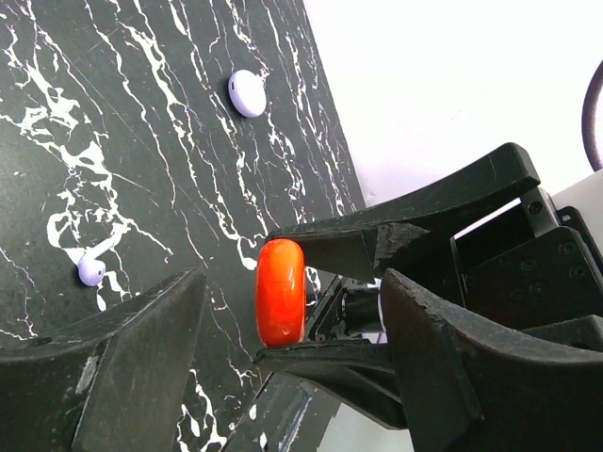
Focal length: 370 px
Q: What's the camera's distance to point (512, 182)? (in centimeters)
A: 14.8 centimeters.
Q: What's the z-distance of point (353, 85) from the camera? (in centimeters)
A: 66.5 centimeters.
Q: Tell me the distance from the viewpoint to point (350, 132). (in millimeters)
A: 696 millimeters.
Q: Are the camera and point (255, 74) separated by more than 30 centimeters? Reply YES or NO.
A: YES.
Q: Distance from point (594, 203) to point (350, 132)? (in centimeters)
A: 57.3 centimeters.
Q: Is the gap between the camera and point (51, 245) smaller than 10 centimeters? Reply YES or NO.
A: NO.
